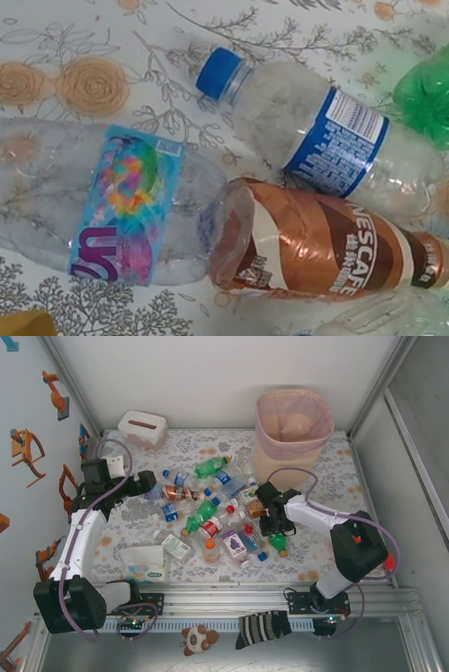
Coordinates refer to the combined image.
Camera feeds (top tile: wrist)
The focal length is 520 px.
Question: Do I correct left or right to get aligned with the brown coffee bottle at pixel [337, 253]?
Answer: Right

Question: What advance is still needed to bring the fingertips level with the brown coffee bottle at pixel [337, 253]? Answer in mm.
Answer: 144 millimeters

